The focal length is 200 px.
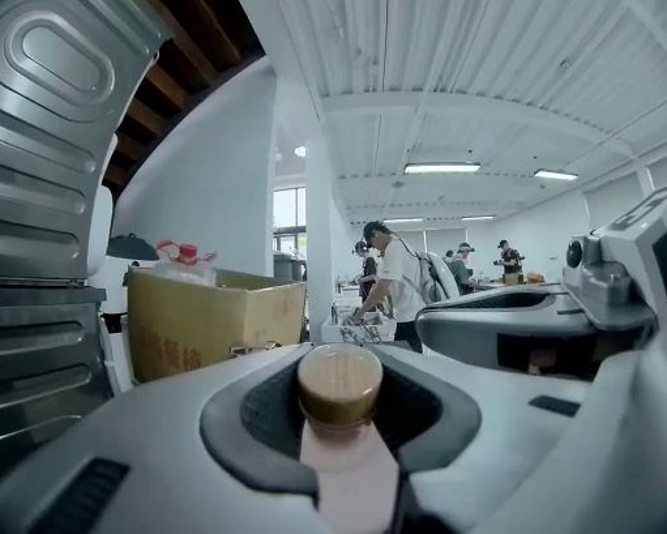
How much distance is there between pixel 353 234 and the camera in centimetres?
498.3

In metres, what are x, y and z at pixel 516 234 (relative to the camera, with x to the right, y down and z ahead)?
(4.521, -0.719, 3.766)

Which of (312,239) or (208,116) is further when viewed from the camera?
(312,239)

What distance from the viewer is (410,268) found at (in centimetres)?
125.8

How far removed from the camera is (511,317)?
76 mm

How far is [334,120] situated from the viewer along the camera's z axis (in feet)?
6.609

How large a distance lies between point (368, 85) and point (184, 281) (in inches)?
87.54

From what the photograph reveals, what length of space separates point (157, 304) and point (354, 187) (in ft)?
12.676

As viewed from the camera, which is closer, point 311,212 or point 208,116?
point 208,116

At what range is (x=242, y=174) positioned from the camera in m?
1.095

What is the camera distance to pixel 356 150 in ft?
8.884

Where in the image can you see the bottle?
(350, 475)

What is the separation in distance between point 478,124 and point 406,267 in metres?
2.386

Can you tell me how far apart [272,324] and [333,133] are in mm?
2572

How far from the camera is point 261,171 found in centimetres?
108.1

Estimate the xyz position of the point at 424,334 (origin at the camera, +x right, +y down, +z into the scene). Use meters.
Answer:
(0.060, 0.046, 0.121)

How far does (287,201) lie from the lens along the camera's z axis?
433.6 centimetres

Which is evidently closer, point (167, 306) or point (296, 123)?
point (167, 306)
